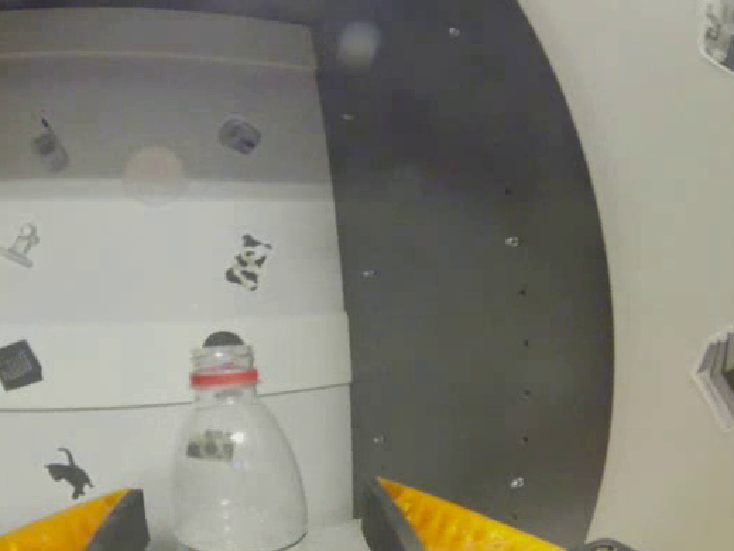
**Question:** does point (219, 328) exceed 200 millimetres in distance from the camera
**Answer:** yes

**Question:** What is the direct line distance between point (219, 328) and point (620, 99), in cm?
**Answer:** approximately 35.3 centimetres

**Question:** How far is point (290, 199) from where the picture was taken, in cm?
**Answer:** approximately 43.2 centimetres

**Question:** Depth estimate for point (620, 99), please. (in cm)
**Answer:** approximately 17.5 centimetres

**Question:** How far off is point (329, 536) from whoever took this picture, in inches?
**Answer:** approximately 14.7 inches

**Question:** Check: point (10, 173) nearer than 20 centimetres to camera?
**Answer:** no

